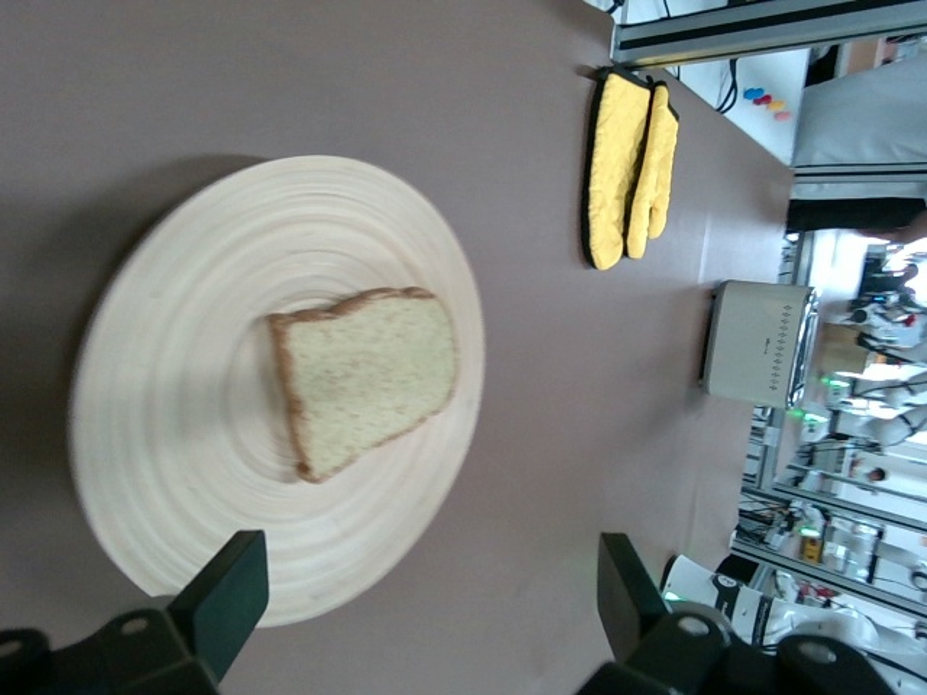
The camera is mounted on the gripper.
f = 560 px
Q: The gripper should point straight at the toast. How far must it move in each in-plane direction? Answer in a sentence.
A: It needs 0.065 m left and 0.021 m up.
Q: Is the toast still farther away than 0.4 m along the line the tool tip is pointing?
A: no
